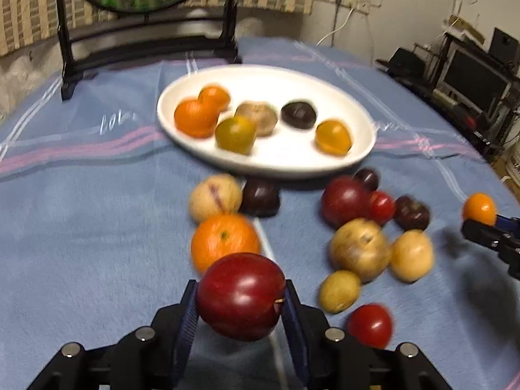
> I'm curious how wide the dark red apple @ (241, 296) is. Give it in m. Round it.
0.04 meters
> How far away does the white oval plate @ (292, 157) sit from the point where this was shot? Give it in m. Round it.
0.25 meters
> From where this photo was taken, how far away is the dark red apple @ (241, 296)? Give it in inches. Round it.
4 inches
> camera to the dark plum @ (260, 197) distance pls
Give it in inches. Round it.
8 inches
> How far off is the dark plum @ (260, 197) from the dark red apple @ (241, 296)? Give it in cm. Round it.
11 centimeters
